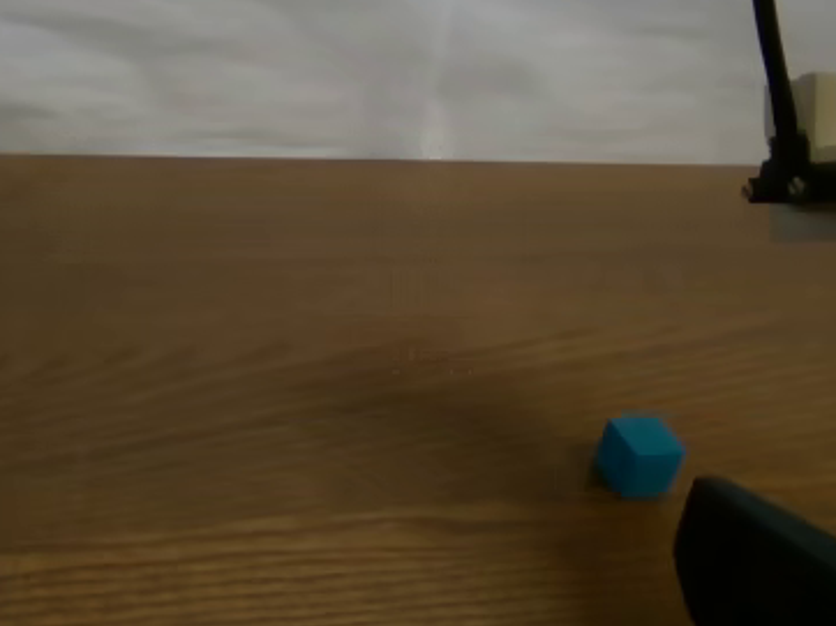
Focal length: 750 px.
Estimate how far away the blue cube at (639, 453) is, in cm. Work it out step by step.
True size ~ 4.0 cm
Edge pixels: (622, 497), (654, 418)
Size in pixels = sqrt((654 - 622)**2 + (497 - 418)**2) = 85 px
Depth = focal length * true size / size in pixels = 750 * 4.0 / 85 = 35.3 cm
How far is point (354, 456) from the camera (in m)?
0.355
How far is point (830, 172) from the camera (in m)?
0.227
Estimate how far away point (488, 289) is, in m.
0.502
